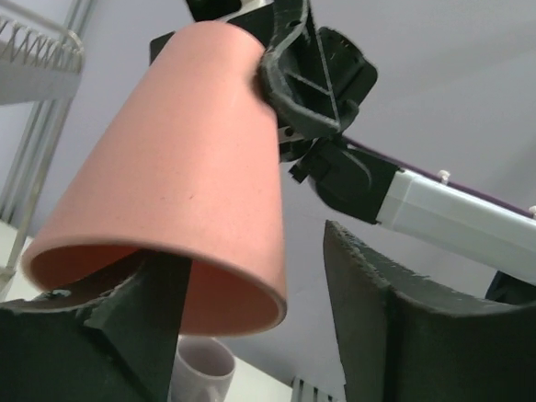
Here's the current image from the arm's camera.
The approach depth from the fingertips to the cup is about 2.0 inches.
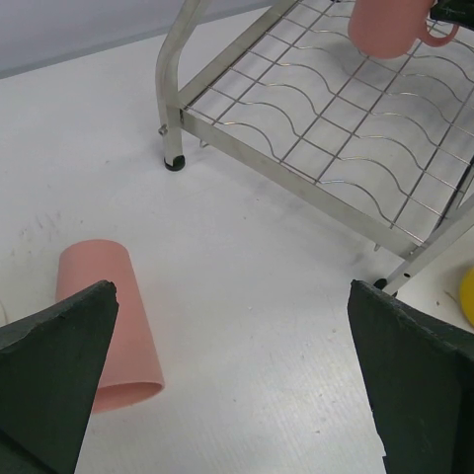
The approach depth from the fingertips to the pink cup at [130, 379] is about 0.6 inches.
